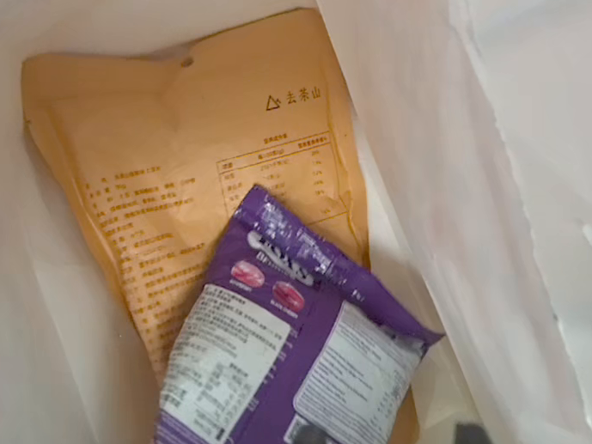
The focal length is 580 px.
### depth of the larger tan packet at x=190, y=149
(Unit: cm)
33.4 cm.

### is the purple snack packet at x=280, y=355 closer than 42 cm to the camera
Yep.

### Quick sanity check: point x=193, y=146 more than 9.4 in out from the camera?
Yep.

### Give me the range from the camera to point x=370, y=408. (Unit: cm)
30.4 cm.

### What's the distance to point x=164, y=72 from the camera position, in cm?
33.4 cm.

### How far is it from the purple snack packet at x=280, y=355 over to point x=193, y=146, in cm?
11.9 cm.

